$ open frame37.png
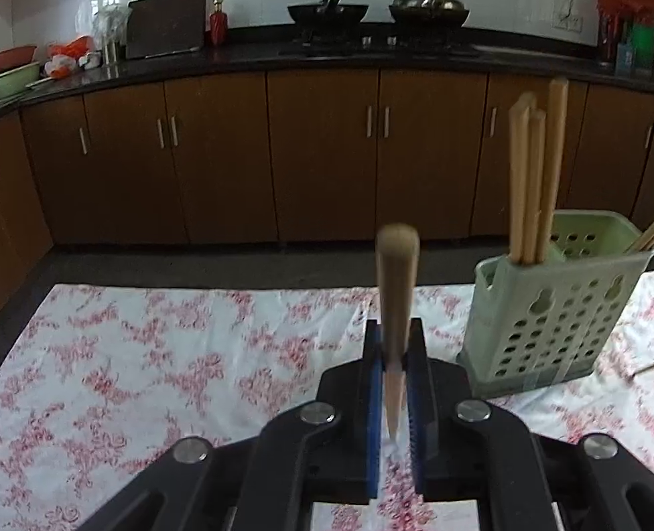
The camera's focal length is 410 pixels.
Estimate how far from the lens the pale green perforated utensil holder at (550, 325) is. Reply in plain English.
About 0.270m from the camera.
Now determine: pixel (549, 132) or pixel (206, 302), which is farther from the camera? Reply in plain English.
Pixel (206, 302) is farther.
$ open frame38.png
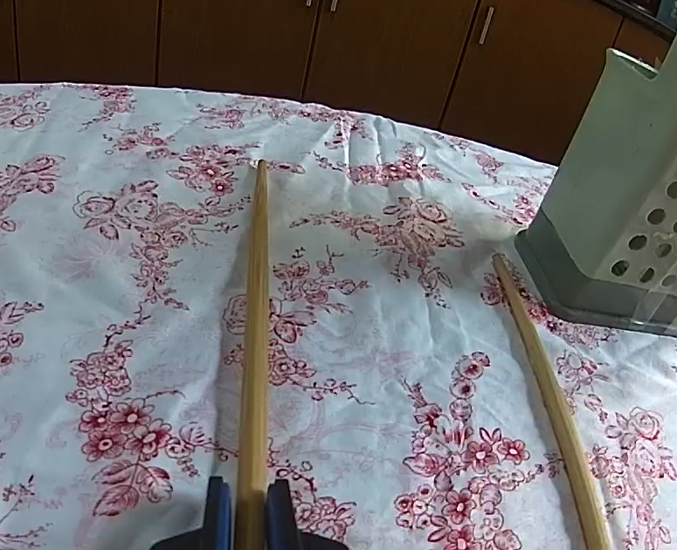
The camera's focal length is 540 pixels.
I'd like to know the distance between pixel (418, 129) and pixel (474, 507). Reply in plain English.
Somewhere around 0.242m.
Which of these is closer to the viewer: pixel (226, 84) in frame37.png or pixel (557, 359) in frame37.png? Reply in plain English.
Pixel (557, 359) in frame37.png, by the look of it.
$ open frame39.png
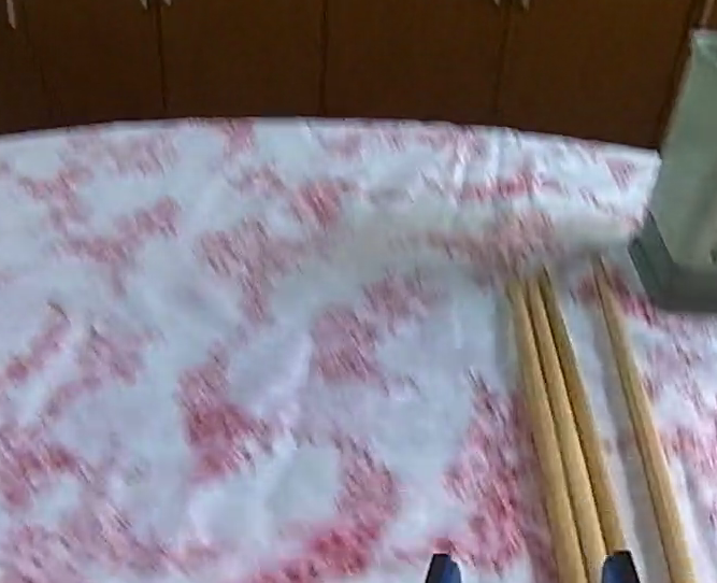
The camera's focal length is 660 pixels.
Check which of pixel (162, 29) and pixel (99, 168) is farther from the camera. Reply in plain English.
Pixel (162, 29) lies farther out.
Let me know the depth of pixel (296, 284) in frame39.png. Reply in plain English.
Roughly 0.266m.
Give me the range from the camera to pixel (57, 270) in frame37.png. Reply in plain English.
It's roughly 1.622m from the lens.
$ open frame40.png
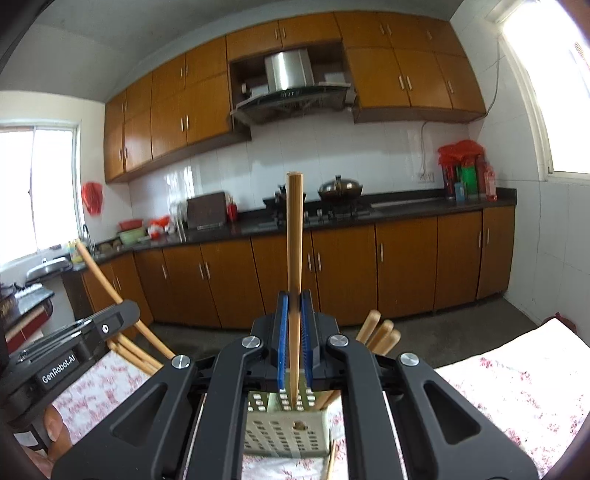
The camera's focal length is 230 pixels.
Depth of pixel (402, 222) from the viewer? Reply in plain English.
It's about 1.249m away.
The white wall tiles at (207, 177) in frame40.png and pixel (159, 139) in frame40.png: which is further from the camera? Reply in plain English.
The white wall tiles at (207, 177) in frame40.png, I'd say.
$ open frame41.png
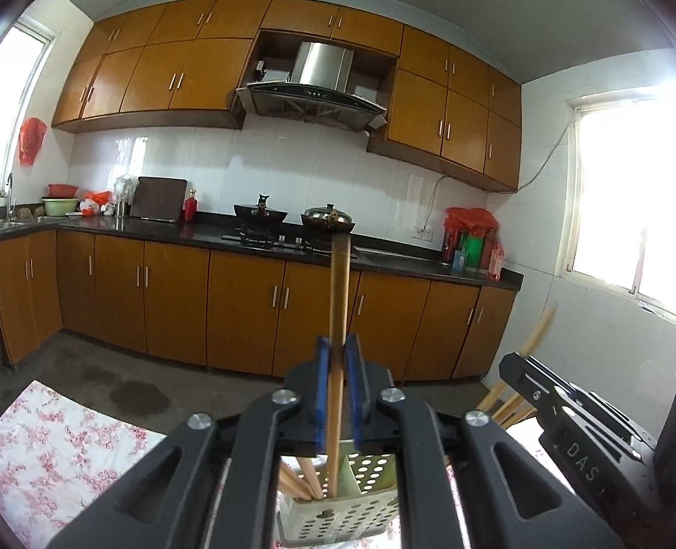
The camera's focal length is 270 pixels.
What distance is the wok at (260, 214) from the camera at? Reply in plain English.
About 1.362m.
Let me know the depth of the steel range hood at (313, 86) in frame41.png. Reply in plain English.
Estimated at 1.205m.
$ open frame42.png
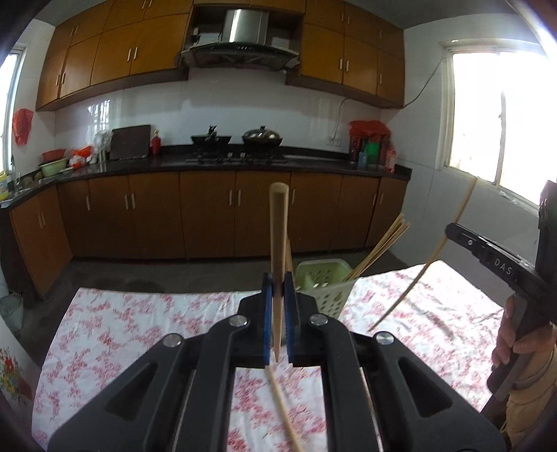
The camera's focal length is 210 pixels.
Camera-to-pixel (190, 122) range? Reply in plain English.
Depth: 1.625m.
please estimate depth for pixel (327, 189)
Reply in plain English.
Looks like 1.576m.
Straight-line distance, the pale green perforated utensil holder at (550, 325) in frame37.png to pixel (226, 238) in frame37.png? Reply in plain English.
Looks like 1.483m.
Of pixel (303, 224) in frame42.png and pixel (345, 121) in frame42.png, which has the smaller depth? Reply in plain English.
Pixel (303, 224) in frame42.png is closer.
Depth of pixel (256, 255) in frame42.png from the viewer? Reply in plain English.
About 1.668m.
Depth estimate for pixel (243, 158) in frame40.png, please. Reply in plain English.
Roughly 1.892m.
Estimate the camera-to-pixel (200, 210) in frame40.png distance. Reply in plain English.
Depth: 1.970m.
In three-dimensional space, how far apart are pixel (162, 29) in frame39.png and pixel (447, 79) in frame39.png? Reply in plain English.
Around 0.657m, point to point.
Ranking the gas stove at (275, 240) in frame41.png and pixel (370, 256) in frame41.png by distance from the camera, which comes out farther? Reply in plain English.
The farther one is pixel (370, 256) in frame41.png.
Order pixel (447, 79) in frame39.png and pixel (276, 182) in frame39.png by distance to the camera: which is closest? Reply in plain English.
Pixel (276, 182) in frame39.png is closest.
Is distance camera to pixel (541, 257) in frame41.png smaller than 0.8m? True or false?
false
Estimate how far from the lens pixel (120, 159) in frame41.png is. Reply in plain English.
It's roughly 1.471m from the lens.
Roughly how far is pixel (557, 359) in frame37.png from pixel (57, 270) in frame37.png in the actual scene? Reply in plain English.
approx 1.963m
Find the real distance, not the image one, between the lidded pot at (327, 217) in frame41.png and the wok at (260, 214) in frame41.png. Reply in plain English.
Best guess: 0.366m.
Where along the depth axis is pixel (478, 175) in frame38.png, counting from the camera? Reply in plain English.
The camera is 0.300m from pixel (478, 175) in frame38.png.
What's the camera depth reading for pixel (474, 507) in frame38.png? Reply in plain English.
About 0.139m from the camera.
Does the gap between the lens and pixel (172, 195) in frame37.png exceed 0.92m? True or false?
true
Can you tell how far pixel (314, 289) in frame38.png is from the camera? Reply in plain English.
Maybe 0.189m.
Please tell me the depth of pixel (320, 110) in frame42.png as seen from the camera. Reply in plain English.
Looks like 1.856m.
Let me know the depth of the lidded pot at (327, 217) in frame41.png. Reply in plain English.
Maybe 1.482m.
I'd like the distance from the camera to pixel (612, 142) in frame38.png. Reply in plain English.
Estimated at 0.192m.
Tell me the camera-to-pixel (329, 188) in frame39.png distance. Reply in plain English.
0.328m from the camera.
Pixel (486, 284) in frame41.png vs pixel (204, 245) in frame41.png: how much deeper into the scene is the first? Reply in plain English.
Pixel (486, 284) in frame41.png sits 0.349m further back.
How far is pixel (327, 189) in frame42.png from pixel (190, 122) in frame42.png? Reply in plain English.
Just about 1.313m.
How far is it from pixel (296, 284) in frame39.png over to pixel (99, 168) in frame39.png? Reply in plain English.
0.174m
